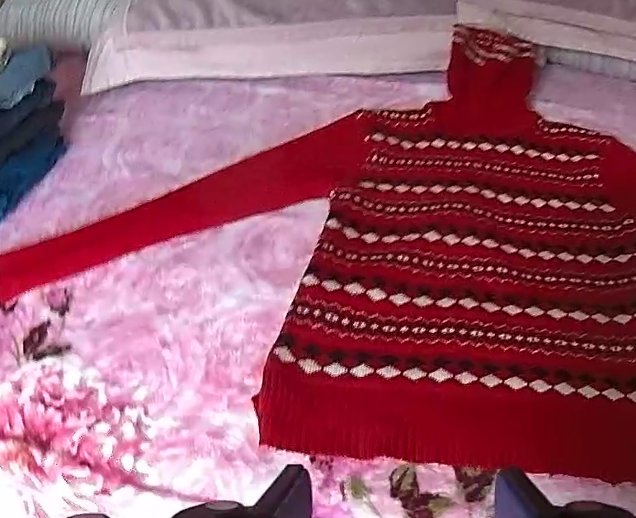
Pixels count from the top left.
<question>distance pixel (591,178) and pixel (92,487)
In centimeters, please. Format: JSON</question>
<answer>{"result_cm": 70.2}</answer>
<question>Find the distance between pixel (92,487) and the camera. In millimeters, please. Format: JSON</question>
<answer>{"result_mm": 526}</answer>
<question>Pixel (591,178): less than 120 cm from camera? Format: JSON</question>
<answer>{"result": true}</answer>
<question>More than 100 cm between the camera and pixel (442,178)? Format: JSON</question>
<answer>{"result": false}</answer>
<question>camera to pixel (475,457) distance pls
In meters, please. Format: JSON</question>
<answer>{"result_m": 0.505}</answer>
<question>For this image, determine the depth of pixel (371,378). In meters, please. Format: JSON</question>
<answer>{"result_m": 0.567}</answer>
